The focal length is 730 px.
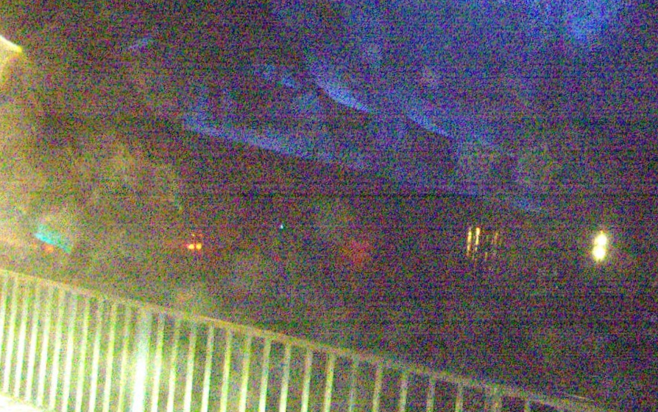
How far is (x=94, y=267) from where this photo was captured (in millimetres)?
13251

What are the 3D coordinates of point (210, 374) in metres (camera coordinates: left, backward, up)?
(2.05, -13.20, -2.88)

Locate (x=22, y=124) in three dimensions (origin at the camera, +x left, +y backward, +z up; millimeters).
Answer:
(5530, -14759, 1375)

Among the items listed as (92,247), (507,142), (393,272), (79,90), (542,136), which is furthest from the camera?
(542,136)

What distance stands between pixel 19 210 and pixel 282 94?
40.0 feet

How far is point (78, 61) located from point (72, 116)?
290 centimetres

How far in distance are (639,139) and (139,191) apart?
16435mm

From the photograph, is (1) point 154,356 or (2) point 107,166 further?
(1) point 154,356

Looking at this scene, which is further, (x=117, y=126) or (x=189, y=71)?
(x=189, y=71)

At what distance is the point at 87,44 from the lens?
1352 centimetres

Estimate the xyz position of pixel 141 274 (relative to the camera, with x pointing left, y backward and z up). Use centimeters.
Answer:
(306, -1281, -113)

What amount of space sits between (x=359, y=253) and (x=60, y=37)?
617 cm

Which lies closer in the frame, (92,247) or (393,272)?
(393,272)

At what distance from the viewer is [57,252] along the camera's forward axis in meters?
13.0

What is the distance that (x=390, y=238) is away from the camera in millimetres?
13411

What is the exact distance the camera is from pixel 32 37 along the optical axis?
14.8 metres

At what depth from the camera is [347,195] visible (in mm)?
12316

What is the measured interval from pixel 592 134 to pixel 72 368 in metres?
15.9

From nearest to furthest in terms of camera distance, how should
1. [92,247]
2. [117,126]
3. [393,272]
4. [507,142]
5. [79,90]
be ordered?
[117,126], [79,90], [393,272], [92,247], [507,142]

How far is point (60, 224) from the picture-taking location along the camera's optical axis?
1305 centimetres

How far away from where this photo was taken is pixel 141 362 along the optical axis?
13.2 meters

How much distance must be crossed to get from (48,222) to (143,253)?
1516mm

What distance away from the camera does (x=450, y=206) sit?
15.8 metres
